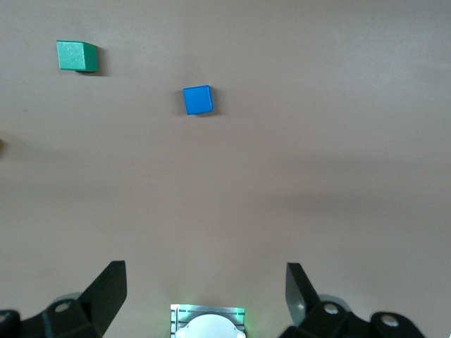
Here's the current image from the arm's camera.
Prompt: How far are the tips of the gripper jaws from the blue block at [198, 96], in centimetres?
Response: 40.2 cm

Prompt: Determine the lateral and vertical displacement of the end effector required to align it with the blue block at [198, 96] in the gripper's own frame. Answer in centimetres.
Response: 4.0 cm to the left, then 15.6 cm up

